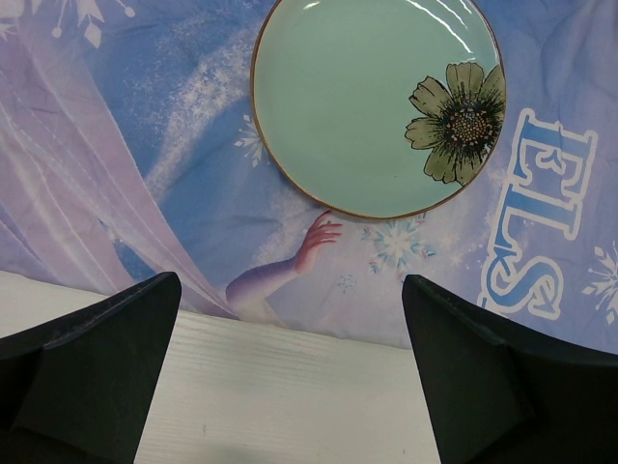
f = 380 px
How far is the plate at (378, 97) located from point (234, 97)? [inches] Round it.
4 inches
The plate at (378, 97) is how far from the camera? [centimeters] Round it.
30 centimeters
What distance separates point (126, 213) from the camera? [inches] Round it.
11 inches
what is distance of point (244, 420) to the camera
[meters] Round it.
0.30 meters
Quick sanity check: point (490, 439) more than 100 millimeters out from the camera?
no
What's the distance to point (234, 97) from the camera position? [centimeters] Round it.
28 centimeters
